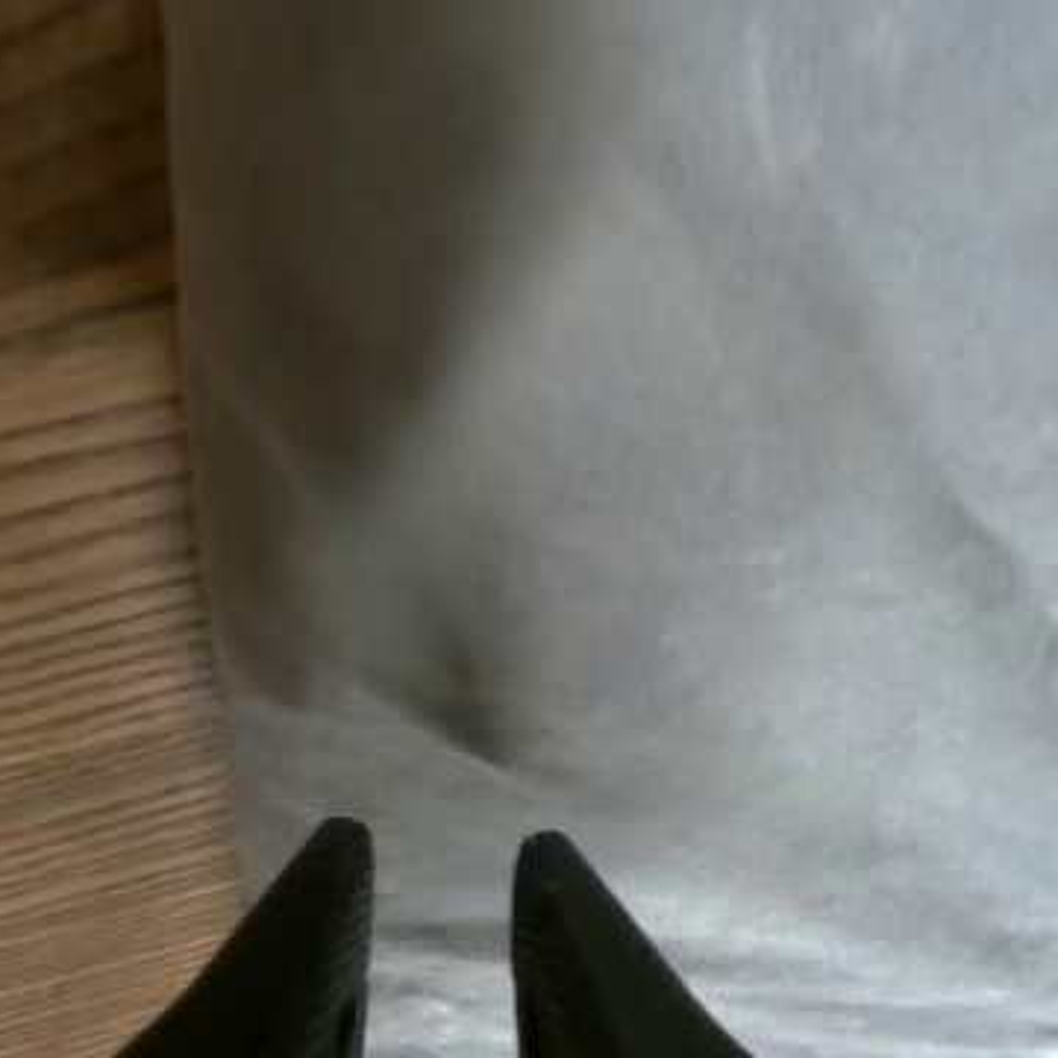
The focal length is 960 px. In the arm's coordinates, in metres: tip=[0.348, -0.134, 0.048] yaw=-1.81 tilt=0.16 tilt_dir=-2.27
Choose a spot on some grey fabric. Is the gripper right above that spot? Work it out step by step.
Grey fabric: at (789, 339)
Going straight down, the gripper lands at: (391, 575)
Error right in the image ≈ 0.055 m
Error up in the image ≈ 0.034 m
Image right, in the arm's axes = (cos(yaw), sin(yaw)) = (cos(-1.81), sin(-1.81)) = (-0.237, -0.972)
Image up, in the arm's axes = (-sin(yaw), cos(yaw)) = (0.972, -0.237)
Move = error right × image right + error up × image up = 0.055 × (-0.237, -0.972) + 0.034 × (0.972, -0.237) = (0.020, -0.062) m
New position = tip + move = (0.348, -0.134) + (0.020, -0.062) = (0.368, -0.196) m
Length of the move = √(0.020² + (-0.062)²) = 0.065 m
Lined up (within 0.02 m)? 0.065 ≥ 0.02, so no
